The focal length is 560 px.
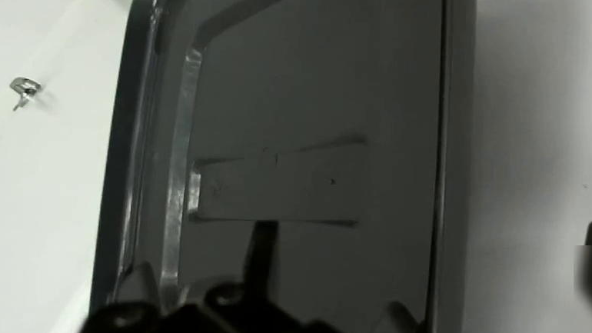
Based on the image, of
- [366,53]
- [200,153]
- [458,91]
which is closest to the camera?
[458,91]

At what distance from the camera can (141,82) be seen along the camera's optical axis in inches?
23.11

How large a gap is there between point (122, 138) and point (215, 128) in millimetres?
129

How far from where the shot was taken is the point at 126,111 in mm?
587

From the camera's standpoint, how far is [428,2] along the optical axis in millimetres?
313

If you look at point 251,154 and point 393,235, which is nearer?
point 393,235

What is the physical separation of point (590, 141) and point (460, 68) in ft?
0.496

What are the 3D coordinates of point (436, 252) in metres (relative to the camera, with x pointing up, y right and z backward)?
(-0.038, 0.062, -0.244)

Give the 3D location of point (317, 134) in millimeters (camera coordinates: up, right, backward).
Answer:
(22, 15, -390)

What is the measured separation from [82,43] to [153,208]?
5.471 ft

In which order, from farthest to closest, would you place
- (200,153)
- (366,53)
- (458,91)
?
(200,153) > (366,53) > (458,91)

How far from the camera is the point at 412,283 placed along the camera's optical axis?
27.5cm

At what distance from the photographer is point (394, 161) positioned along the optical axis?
31.2cm

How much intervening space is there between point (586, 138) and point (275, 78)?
0.226 metres

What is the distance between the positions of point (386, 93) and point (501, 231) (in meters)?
0.127

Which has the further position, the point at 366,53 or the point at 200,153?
the point at 200,153

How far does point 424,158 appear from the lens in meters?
0.287

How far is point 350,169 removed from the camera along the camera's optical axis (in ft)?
1.167

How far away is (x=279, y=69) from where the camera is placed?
438 mm

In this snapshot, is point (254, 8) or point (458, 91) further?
point (254, 8)

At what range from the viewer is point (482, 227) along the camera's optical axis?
0.380 metres

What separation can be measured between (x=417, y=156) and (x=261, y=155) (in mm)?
178

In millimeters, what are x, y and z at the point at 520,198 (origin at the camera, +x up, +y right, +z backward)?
(-21, 150, -371)
